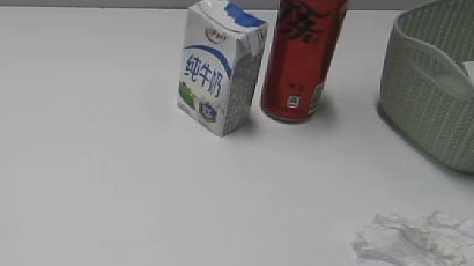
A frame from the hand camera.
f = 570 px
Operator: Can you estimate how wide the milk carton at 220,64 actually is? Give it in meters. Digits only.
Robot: 0.068
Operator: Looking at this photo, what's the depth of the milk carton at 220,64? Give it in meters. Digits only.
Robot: 0.464
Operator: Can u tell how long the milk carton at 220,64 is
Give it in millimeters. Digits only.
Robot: 111
